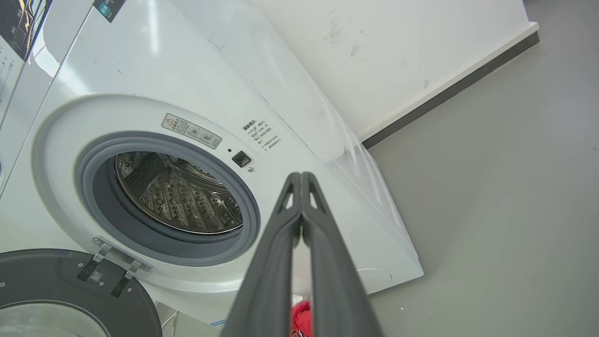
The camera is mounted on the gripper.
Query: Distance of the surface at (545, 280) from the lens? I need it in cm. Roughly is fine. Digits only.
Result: 38
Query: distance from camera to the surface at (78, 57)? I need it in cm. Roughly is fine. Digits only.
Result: 26
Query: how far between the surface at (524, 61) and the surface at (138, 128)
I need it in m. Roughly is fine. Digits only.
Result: 1.11
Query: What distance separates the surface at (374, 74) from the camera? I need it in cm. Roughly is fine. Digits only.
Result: 83
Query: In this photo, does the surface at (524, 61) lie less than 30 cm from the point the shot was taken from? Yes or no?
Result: no
